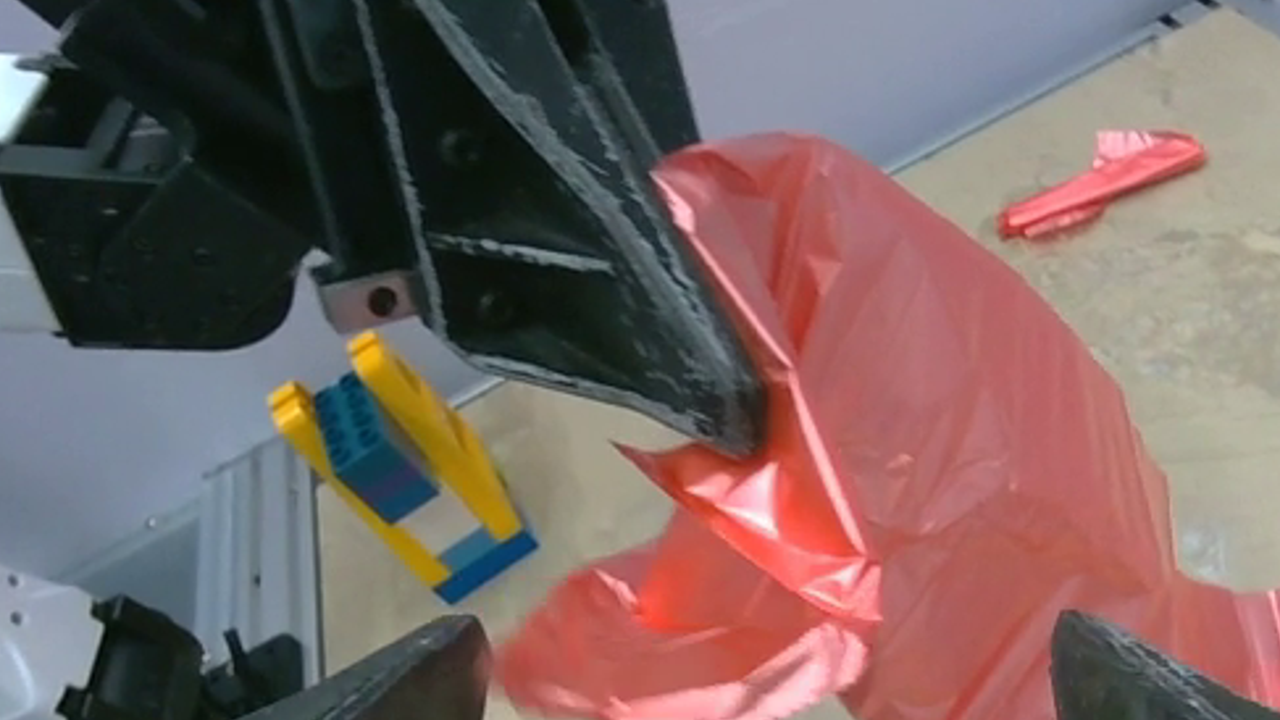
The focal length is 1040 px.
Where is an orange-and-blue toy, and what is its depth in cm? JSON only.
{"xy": [379, 437], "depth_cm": 50.9}
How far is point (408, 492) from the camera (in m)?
0.533
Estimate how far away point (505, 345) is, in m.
0.199
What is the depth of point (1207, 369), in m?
0.525
